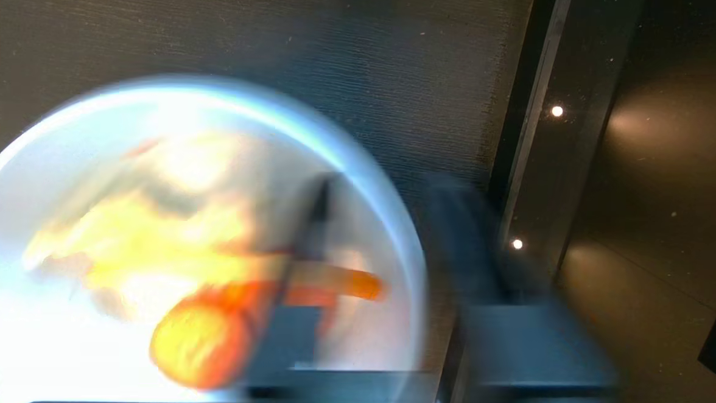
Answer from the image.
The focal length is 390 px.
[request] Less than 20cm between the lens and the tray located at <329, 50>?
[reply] yes
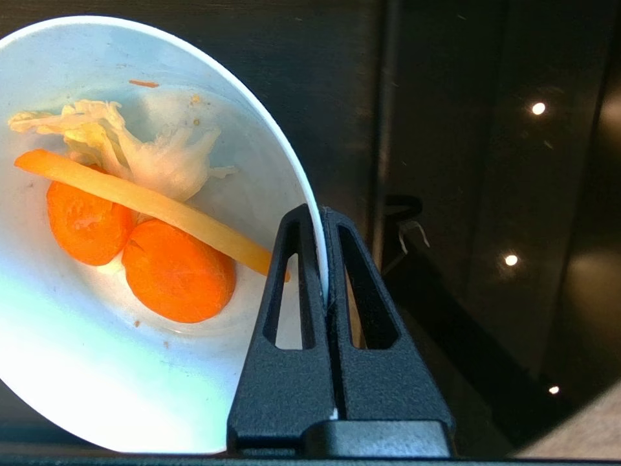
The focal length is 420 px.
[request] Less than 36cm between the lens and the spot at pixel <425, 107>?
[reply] yes
